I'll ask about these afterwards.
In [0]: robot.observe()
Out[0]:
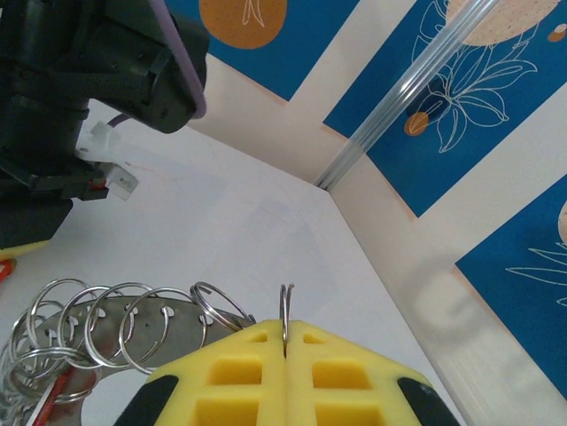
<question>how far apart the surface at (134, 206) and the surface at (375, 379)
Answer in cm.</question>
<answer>The direct distance between the surface at (134, 206) and the surface at (375, 379) works out to 41.0 centimeters.</answer>
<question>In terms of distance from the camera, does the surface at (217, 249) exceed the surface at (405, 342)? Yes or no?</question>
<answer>no</answer>
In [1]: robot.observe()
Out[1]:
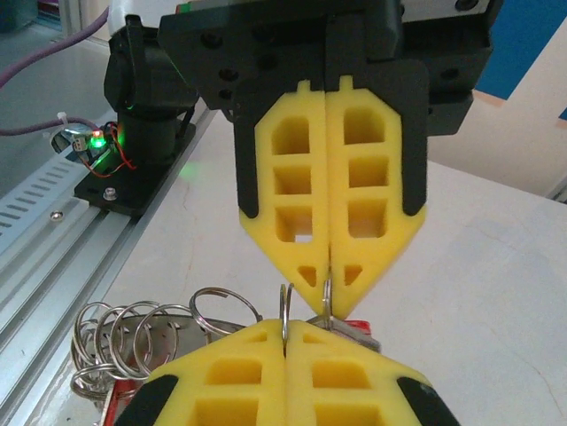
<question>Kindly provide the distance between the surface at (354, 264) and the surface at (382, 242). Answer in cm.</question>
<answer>The actual distance between the surface at (354, 264) and the surface at (382, 242) is close to 0.9 centimeters.</answer>
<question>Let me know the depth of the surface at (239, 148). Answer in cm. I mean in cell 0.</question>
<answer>The surface at (239, 148) lies at roughly 81.6 centimeters from the camera.</answer>
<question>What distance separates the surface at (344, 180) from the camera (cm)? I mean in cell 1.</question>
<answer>Relative to the camera, the surface at (344, 180) sits at a depth of 9.1 centimeters.</answer>
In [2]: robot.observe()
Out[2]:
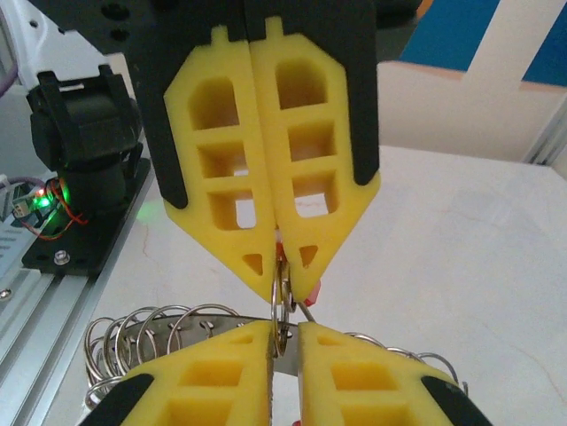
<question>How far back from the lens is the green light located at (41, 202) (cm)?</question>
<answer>The green light located at (41, 202) lies at roughly 35.8 centimeters from the camera.</answer>
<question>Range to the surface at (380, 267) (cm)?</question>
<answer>The surface at (380, 267) has a depth from the camera of 38.7 centimeters.</answer>
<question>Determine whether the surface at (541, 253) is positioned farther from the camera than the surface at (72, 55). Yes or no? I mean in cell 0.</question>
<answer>yes</answer>
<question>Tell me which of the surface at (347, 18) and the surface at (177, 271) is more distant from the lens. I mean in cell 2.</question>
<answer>Of the surface at (347, 18) and the surface at (177, 271), the one farther from the camera is the surface at (177, 271).</answer>
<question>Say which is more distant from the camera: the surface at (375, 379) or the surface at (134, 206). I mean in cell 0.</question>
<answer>Comparing the surface at (375, 379) with the surface at (134, 206), the object at greater depth is the surface at (134, 206).</answer>
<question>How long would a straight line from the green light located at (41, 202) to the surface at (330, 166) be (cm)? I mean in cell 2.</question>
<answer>The green light located at (41, 202) and the surface at (330, 166) sit about 38.1 centimeters from each other.</answer>
